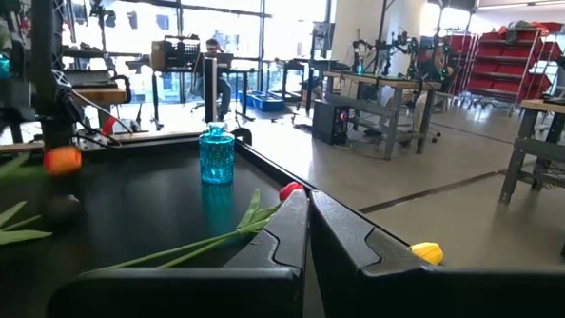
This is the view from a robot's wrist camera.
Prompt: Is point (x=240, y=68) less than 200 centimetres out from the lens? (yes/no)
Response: no

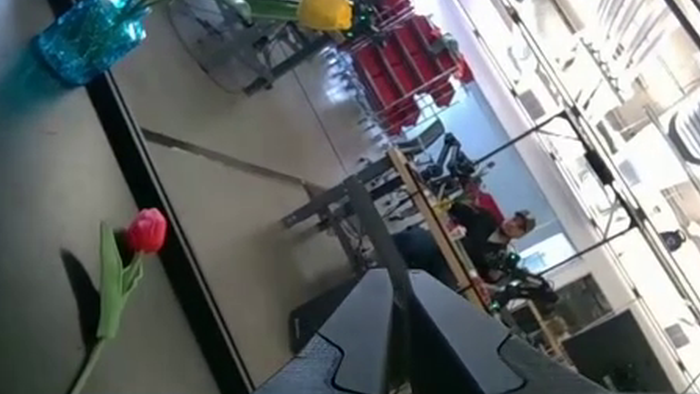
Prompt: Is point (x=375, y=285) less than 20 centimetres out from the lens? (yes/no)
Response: yes

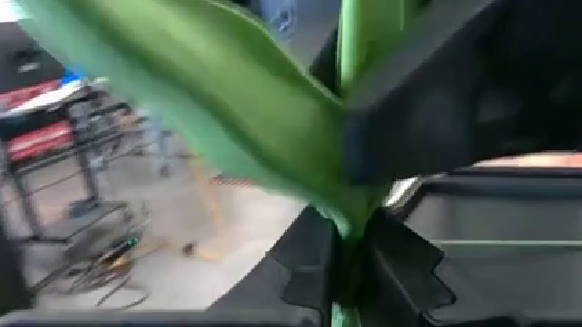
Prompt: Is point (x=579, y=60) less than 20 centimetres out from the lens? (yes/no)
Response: yes

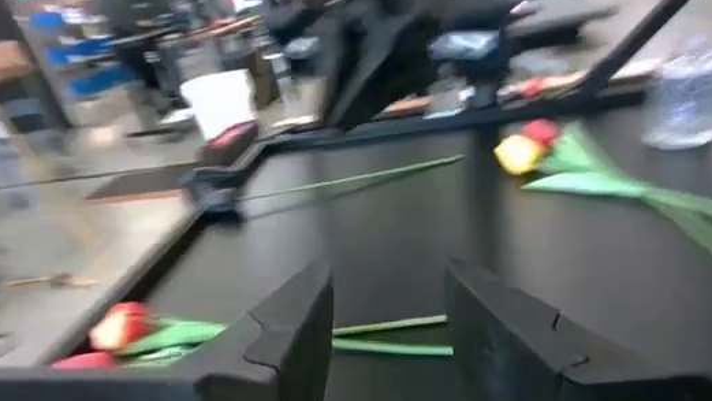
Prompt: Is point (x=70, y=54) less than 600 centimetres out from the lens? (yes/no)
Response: yes

